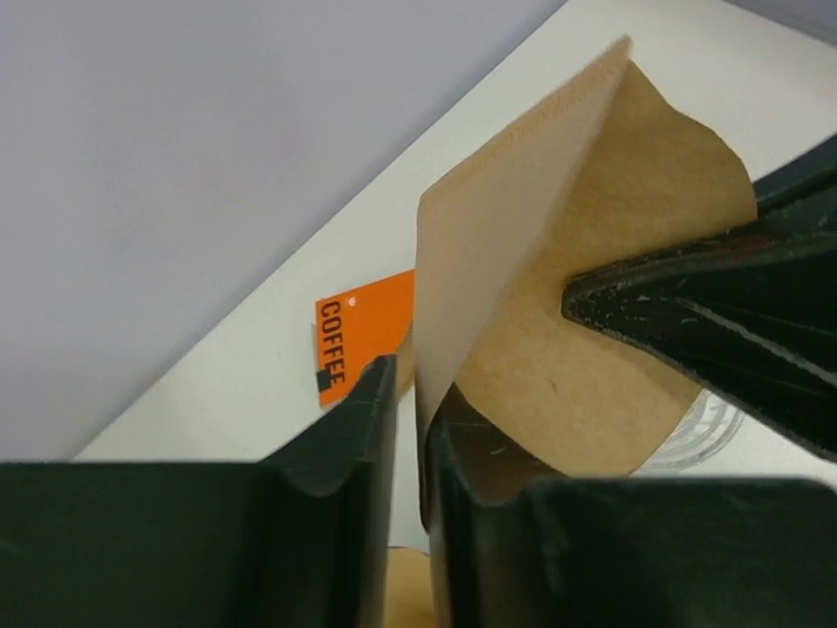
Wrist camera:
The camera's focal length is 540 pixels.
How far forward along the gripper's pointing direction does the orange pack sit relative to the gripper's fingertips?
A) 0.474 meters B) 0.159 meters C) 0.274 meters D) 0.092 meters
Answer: C)
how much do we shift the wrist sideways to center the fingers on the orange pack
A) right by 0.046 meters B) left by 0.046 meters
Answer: B)
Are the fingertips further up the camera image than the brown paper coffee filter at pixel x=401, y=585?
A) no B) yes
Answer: B)
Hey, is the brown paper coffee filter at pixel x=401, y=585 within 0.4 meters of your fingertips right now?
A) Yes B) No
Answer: A)
